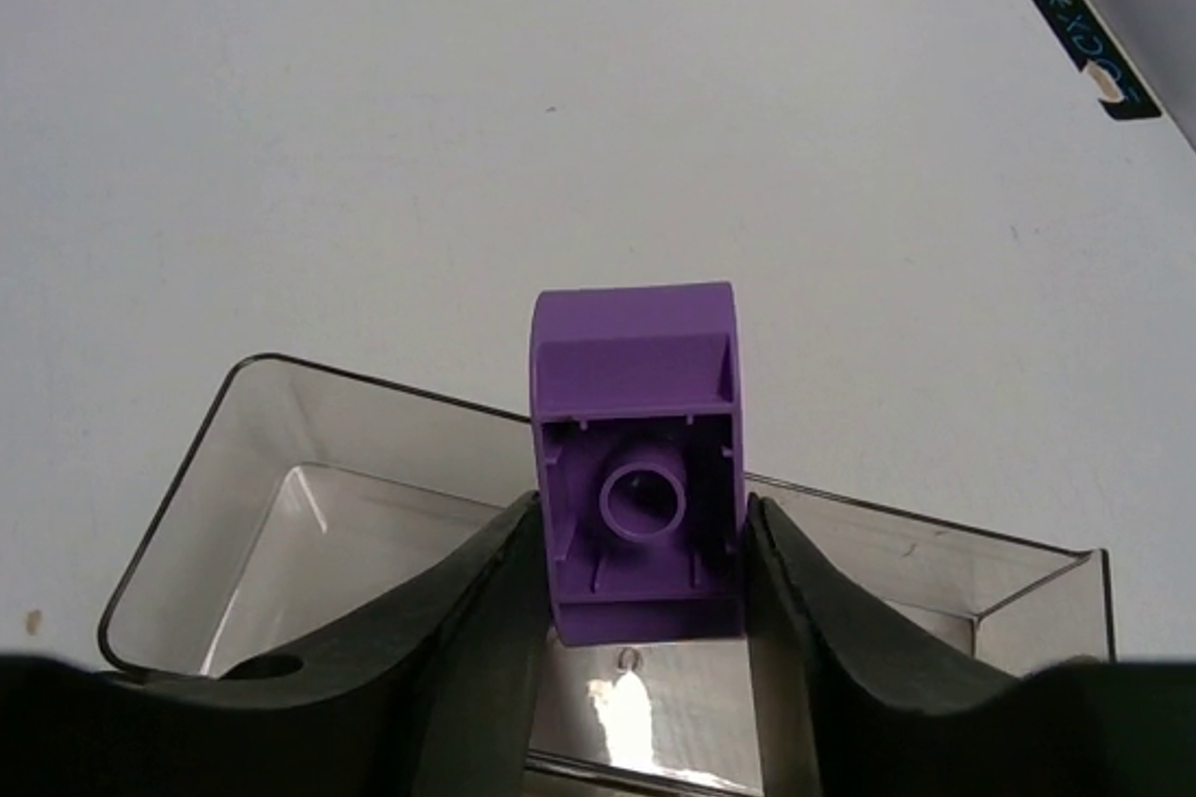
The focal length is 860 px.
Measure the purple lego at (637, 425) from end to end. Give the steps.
Actual size: about 5.8 cm
Edge pixels: (630, 287), (648, 640)
Apparent size = sqrt((648 - 630)^2 + (640 - 287)^2) = 353 px
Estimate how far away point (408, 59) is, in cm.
33.9
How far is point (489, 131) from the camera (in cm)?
33.0
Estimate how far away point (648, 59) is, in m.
0.37
